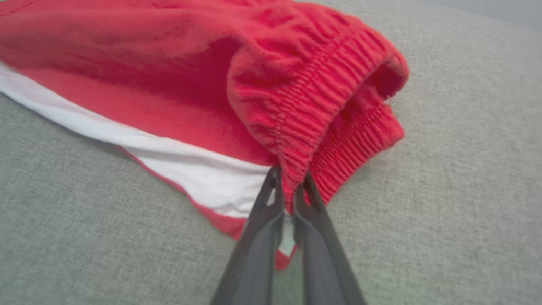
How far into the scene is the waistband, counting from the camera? 9.3 centimetres
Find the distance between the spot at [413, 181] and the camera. 12.4 centimetres
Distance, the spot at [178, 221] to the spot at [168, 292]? 2.8 centimetres
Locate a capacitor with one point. I can't see the capacitor here.
